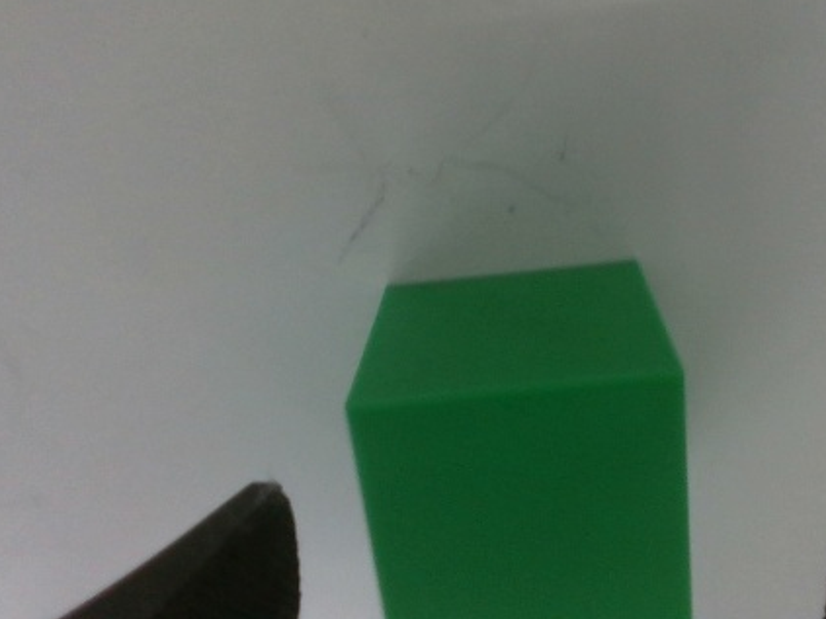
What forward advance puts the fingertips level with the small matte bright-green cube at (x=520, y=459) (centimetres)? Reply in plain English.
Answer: Projected onto the approach axis, the distance from the fingertips to the small matte bright-green cube at (x=520, y=459) comes to 1.0 cm.
